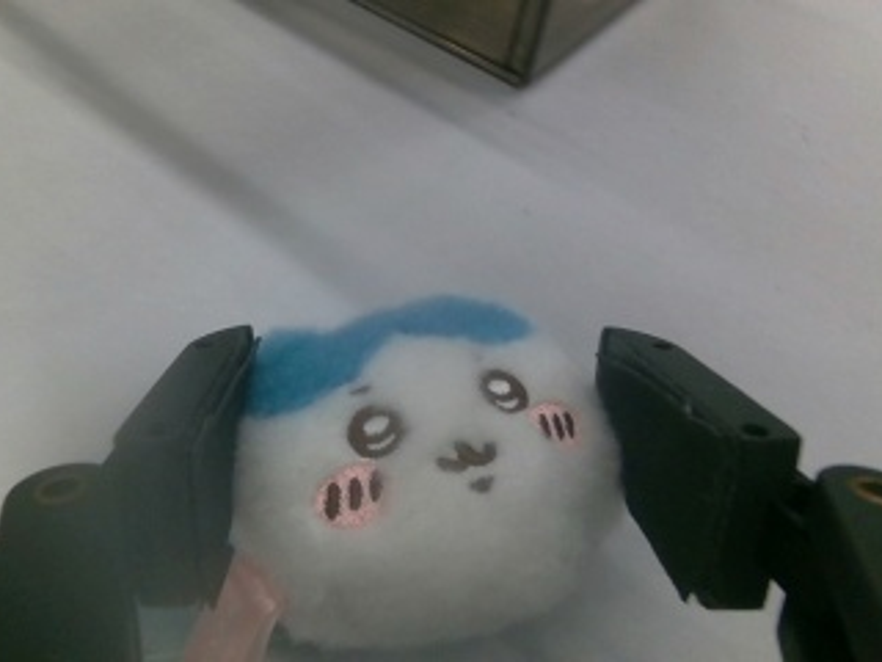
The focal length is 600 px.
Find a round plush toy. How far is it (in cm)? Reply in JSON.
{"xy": [425, 481], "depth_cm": 7.0}
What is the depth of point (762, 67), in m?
0.203
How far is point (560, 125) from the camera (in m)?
0.182
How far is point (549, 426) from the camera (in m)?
0.077
